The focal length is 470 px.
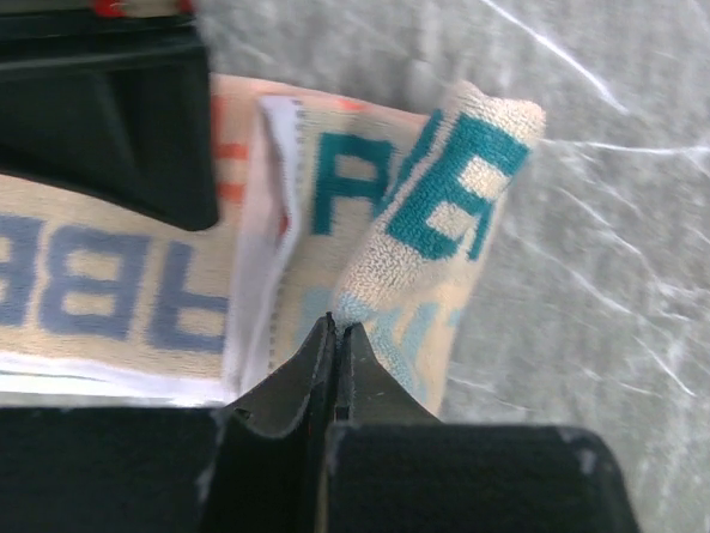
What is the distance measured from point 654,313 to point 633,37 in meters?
0.135

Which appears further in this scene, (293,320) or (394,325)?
(293,320)

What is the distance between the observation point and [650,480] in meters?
0.246

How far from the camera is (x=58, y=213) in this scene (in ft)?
0.582

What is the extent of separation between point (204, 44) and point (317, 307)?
0.108 m

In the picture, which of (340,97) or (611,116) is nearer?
(340,97)

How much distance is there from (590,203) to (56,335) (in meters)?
0.240

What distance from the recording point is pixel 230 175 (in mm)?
183

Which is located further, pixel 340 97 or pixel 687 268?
pixel 687 268

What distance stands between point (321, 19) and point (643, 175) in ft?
0.554

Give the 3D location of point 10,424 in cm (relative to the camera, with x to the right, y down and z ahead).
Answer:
(-2.5, 1.1, 3.4)

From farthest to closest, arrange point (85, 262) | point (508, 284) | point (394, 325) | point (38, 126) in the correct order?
point (508, 284) → point (85, 262) → point (394, 325) → point (38, 126)

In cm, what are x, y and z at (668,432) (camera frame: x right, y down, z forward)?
(16.9, 9.0, 24.5)

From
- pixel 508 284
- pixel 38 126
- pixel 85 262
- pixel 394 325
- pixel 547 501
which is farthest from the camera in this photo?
pixel 508 284

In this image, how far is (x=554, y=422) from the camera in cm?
23.0

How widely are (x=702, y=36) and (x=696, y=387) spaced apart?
0.589ft

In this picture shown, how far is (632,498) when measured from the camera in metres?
0.245

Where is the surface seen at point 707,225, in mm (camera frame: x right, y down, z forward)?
(182, -21, 238)

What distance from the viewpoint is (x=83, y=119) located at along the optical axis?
0.395 ft

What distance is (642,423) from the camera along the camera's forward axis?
24.1 centimetres

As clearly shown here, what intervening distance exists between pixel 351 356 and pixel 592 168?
174 millimetres

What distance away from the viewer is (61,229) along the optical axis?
179mm

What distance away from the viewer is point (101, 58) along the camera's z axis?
0.100 m
